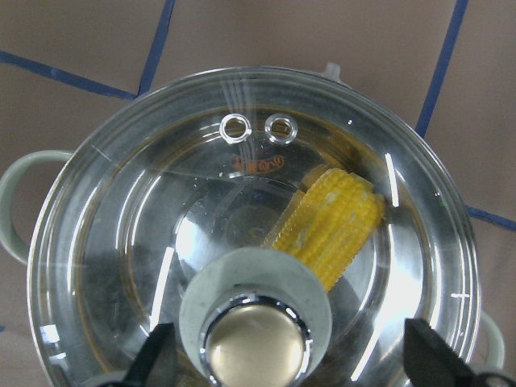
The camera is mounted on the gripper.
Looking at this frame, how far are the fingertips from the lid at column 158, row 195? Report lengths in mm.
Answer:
142 mm
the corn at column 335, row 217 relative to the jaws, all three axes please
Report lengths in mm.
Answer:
37 mm right, 35 mm up, 87 mm forward
